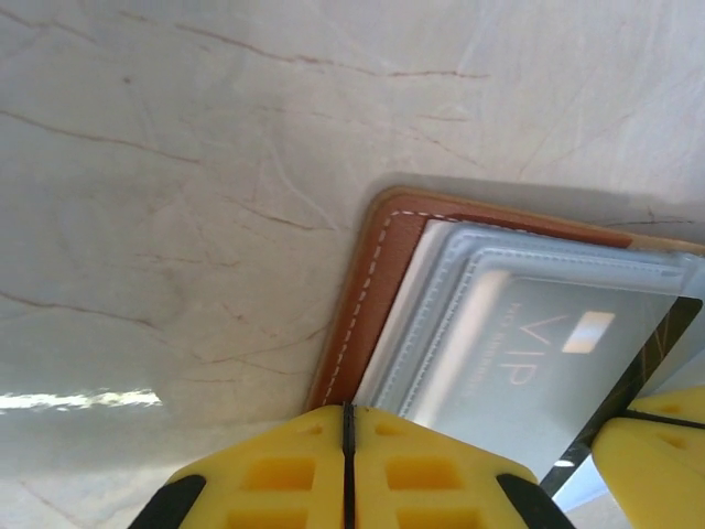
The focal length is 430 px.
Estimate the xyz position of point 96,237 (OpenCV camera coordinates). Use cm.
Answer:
(-3.3, -0.4, 5.7)

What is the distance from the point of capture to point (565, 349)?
9.3cm

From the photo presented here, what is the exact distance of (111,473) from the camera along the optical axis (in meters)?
0.080

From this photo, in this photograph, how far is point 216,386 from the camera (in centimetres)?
7.9

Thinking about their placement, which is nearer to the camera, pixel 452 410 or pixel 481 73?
pixel 481 73

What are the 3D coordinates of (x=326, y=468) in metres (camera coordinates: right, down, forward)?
(-0.003, 0.030, 0.064)

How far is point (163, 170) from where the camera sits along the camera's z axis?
0.182 ft

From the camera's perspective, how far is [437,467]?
0.069m

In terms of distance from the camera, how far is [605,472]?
111 millimetres

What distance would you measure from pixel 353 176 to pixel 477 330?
40mm

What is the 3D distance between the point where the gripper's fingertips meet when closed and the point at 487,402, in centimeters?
3.2

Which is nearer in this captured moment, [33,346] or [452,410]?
[33,346]

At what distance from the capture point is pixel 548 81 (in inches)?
2.80

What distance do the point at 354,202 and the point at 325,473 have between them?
0.041 meters

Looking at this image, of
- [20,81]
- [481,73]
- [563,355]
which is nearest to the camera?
[20,81]

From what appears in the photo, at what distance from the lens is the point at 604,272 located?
0.276 ft

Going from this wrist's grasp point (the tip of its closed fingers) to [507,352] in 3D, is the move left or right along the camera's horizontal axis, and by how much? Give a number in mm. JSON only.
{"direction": "right", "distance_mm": 32}

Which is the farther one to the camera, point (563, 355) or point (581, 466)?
point (581, 466)

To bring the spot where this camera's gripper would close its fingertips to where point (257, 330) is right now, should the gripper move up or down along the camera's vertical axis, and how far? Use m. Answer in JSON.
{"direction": "up", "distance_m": 0.024}

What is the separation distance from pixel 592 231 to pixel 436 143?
38 mm

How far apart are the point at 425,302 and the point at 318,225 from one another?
25 mm

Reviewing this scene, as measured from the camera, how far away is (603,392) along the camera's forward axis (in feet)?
0.343

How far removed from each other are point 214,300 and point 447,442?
0.045 meters

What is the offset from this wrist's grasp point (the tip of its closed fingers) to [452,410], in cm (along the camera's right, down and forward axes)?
(2.3, -0.3, 0.3)

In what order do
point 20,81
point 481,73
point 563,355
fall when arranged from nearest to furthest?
point 20,81 → point 481,73 → point 563,355

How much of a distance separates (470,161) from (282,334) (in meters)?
0.045

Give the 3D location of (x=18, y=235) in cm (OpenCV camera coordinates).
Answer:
(-4.1, -0.4, 5.3)
